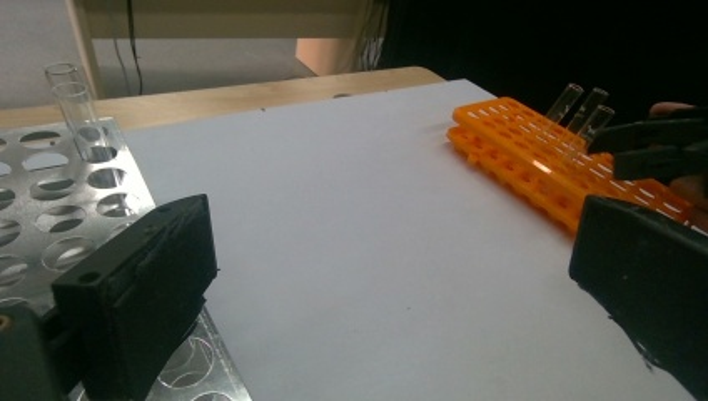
What distance is the spot at (x=194, y=299) from the camera at?
A) 5.0 centimeters B) 7.9 centimeters C) 2.1 centimeters D) 3.2 centimeters
Answer: B
which of the spot at (x=75, y=82) and the spot at (x=161, y=91) does the camera see from farther away
A) the spot at (x=161, y=91) B) the spot at (x=75, y=82)
Answer: A
How far are the spot at (x=252, y=291) and the spot at (x=161, y=91) from each other?
A) 750.4 centimeters B) 464.9 centimeters C) 178.5 centimeters D) 288.0 centimeters
Answer: C
